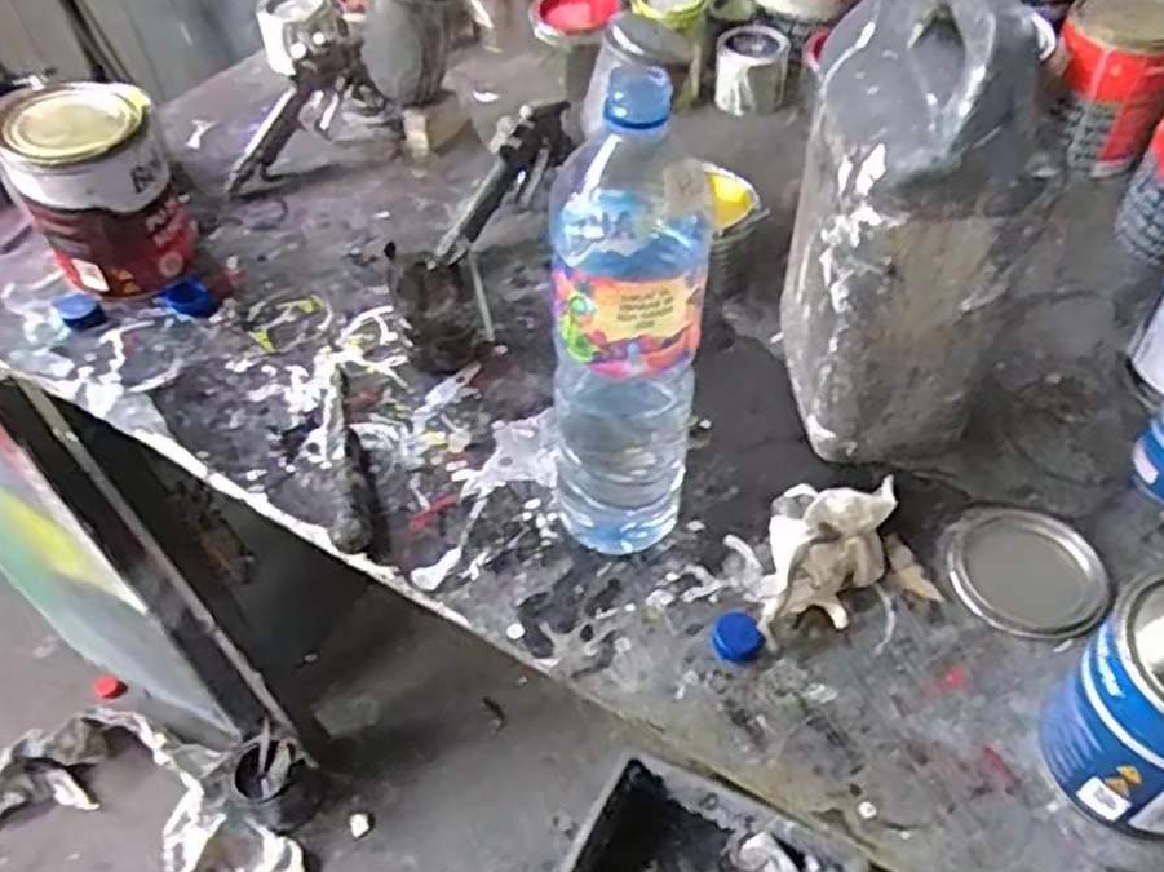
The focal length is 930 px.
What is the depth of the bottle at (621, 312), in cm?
55.1
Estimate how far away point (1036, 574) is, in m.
0.637
